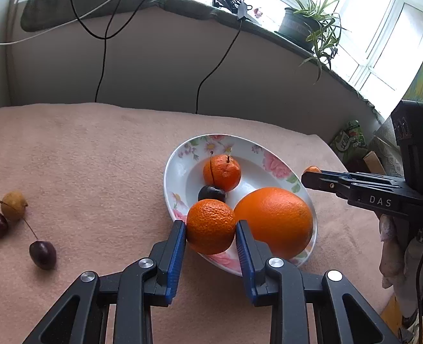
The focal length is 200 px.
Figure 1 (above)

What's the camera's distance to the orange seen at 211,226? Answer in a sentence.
The estimated depth of the orange seen at 211,226 from the camera is 11.2 cm.

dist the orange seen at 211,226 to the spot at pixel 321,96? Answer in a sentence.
Measured point to point, the orange seen at 211,226 and the spot at pixel 321,96 are 66.4 cm apart.

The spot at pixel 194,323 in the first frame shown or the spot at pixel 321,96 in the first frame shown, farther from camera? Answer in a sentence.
From the camera's viewpoint, the farther of the spot at pixel 194,323 in the first frame shown and the spot at pixel 321,96 in the first frame shown is the spot at pixel 321,96 in the first frame shown.

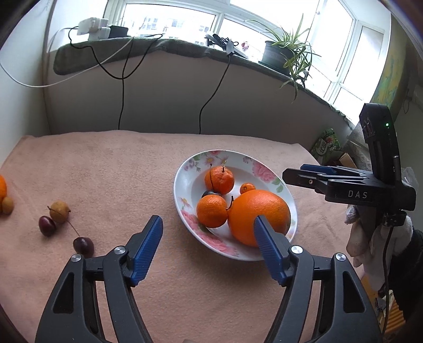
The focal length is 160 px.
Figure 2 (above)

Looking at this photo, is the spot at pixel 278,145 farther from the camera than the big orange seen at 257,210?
Yes

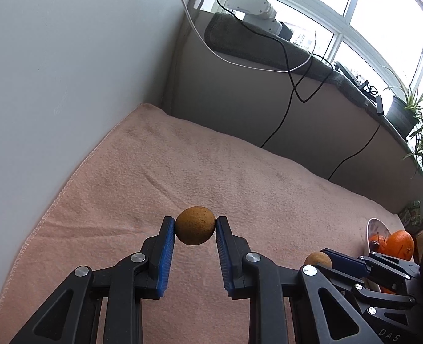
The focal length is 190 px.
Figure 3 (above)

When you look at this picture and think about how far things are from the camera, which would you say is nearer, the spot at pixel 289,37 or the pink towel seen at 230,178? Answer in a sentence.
Of the pink towel seen at 230,178 and the spot at pixel 289,37, the one nearer the lens is the pink towel seen at 230,178.

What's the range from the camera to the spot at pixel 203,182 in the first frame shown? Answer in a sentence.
The spot at pixel 203,182 in the first frame shown sits 21.7 cm from the camera.

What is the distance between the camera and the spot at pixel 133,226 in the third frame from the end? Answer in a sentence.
The spot at pixel 133,226 in the third frame from the end is at a depth of 16.3 cm.

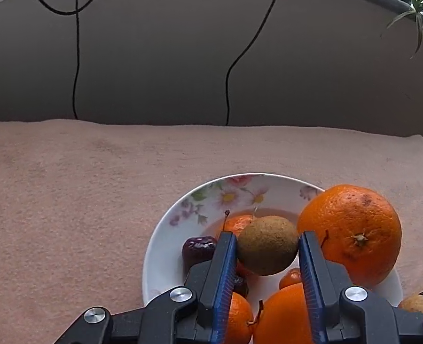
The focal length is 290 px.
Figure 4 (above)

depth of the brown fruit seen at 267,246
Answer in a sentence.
The camera is separated from the brown fruit seen at 267,246 by 10.9 cm.

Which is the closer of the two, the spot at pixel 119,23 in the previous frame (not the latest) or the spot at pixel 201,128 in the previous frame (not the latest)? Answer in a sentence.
Between the spot at pixel 119,23 in the previous frame (not the latest) and the spot at pixel 201,128 in the previous frame (not the latest), the one closer to the camera is the spot at pixel 119,23 in the previous frame (not the latest).

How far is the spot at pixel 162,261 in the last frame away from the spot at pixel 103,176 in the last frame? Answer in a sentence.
The distance from the spot at pixel 162,261 in the last frame to the spot at pixel 103,176 in the last frame is 10.7 cm.

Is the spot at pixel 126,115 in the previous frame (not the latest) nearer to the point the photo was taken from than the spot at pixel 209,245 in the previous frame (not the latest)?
No

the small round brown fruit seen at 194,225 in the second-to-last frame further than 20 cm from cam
No

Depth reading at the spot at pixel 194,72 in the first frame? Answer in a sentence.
The image puts the spot at pixel 194,72 in the first frame at a depth of 40.2 cm.

